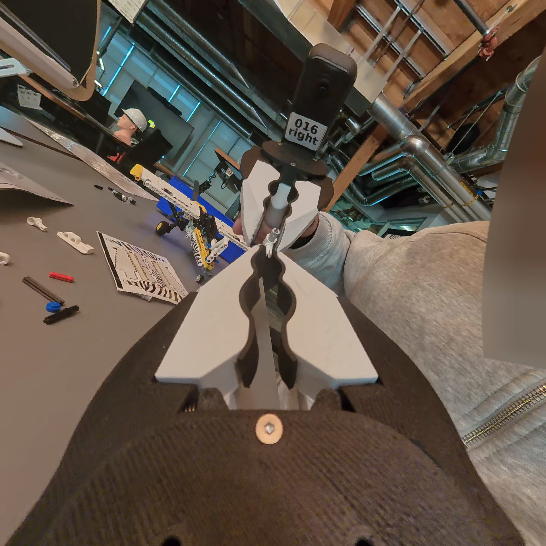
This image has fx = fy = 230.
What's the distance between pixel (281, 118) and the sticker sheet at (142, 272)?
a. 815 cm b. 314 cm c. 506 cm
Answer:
c. 506 cm
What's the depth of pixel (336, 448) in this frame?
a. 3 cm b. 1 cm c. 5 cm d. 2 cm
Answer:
c. 5 cm
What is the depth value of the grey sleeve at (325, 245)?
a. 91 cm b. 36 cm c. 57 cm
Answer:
b. 36 cm
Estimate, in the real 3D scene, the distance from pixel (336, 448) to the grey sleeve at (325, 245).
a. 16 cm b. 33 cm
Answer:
b. 33 cm
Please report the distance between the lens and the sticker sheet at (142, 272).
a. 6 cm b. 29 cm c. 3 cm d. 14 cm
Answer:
b. 29 cm
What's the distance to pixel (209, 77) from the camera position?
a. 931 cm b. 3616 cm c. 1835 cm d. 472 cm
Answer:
d. 472 cm
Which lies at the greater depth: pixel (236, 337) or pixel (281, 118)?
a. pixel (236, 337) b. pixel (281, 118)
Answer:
b. pixel (281, 118)
